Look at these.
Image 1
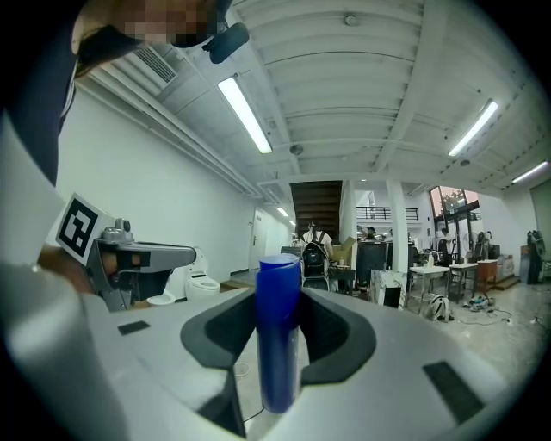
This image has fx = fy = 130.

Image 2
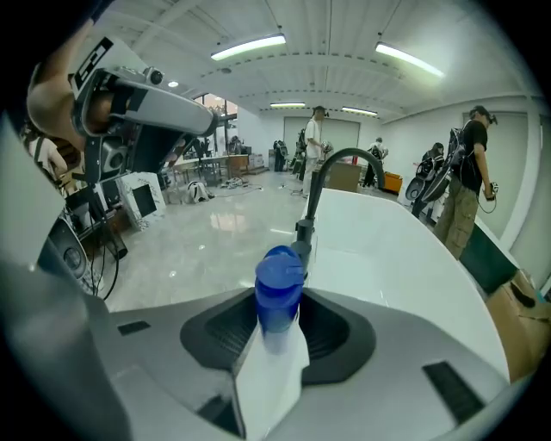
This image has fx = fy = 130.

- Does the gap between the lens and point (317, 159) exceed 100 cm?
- Yes
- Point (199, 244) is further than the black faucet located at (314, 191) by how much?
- The extra depth of point (199, 244) over the black faucet located at (314, 191) is 95 cm.
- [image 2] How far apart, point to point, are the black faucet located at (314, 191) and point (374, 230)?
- From the black faucet located at (314, 191) to point (374, 230) it is 82 cm.
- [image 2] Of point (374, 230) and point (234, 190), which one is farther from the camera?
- Between point (234, 190) and point (374, 230), the more distant from the lens is point (234, 190).
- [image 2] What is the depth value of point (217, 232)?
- Point (217, 232) lies at roughly 154 cm from the camera.
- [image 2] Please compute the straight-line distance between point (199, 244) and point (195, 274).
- Taking depth into account, point (199, 244) and point (195, 274) are 44 cm apart.
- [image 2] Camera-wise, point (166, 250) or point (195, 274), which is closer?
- Looking at point (166, 250) and point (195, 274), the camera sits closer to point (195, 274).
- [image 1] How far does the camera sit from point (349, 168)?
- Judging by eye, point (349, 168) is 259 cm from the camera.
